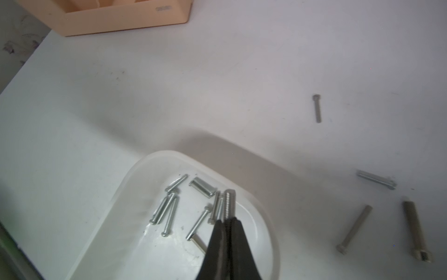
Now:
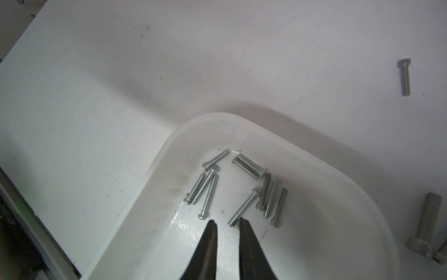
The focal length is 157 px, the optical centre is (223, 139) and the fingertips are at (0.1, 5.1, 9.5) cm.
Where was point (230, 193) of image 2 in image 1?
[188, 211]
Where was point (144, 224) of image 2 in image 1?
[113, 245]
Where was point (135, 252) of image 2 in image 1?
[107, 270]
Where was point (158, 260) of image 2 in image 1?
[128, 277]
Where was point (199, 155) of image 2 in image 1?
[162, 181]
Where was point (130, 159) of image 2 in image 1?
[106, 188]
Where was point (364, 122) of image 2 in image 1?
[289, 145]
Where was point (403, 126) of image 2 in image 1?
[317, 146]
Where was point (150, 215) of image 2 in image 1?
[117, 237]
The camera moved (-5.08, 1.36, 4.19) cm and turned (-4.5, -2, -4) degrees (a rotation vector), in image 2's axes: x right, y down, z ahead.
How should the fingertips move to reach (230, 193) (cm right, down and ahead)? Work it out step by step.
Same point in image 1: (188, 211)
Lens distortion: small
With the camera's turn undone = (188, 211) rotated by (4.5, 2, 4) degrees = (190, 194)
Shift in x = 190 - 230 = -40 px
Pixels from centre = 190 - 223 = -33 px
Depth = (focal length · move right - pixels from centre · move ahead) / shift = (157 · (-5.08) - (-33) · 4.19) / (-40) = (-797.56 - (-138.27)) / (-40) = -659.29 / (-40) = 16.5 cm
Right of the camera ≈ 0.8 cm
Down from the camera ≈ 5.3 cm
From the fingertips = (right, down, depth) - fingertips = (0.8, 5.3, 16.5) - (0.1, 5.1, 9.5) = (0.7, 0.2, 7.0) cm
Would the fingertips close on that exact spot? no
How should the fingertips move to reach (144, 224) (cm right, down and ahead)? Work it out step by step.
Same point in image 1: (113, 245)
Lens distortion: small
With the camera's turn undone = (113, 245) rotated by (4.5, 2, 4) degrees = (120, 219)
Shift in x = 120 - 144 = -24 px
Pixels from centre = 120 - 223 = -103 px
Depth = (focal length · move right - pixels from centre · move ahead) / shift = (157 · (-5.08) - (-103) · 4.19) / (-24) = (-797.56 - (-431.57)) / (-24) = -365.99 / (-24) = 15.2 cm
Right of the camera ≈ -7.6 cm
Down from the camera ≈ 7.7 cm
From the fingertips = (right, down, depth) - fingertips = (-7.6, 7.7, 15.2) - (0.1, 5.1, 9.5) = (-7.7, 2.6, 5.7) cm
Would the fingertips close on that exact spot? no
